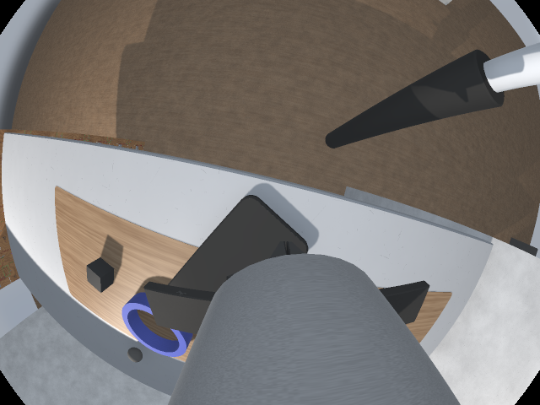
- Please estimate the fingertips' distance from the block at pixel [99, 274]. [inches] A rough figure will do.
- The block at pixel [99, 274] is 9 in away.
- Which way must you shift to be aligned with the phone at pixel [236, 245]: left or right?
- Left, no doubt.
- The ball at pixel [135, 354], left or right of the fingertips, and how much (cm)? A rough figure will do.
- Just about 23 cm left.
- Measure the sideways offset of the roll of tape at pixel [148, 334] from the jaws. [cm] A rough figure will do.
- Probably 18 cm left.
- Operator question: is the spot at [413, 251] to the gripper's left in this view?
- No
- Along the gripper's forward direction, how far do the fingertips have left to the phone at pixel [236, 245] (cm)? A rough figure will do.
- Roughly 2 cm ahead of the tips.
